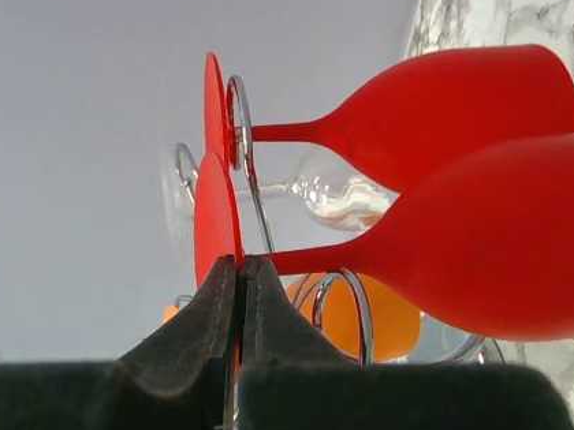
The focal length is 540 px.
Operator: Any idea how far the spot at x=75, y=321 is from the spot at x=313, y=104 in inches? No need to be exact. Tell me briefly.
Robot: I get 17 in.
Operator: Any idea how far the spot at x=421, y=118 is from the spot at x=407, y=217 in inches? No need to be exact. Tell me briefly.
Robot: I get 3 in.
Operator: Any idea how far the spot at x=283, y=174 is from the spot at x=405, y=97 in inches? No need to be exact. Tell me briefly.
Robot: I get 18 in.
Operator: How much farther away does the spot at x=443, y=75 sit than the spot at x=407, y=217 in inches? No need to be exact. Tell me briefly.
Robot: Around 3 in deeper.
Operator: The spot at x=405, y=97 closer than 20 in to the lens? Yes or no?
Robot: yes
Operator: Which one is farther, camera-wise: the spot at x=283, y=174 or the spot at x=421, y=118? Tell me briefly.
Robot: It's the spot at x=283, y=174.
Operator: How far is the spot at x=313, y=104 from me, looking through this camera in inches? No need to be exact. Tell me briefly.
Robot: The depth is 26 in.
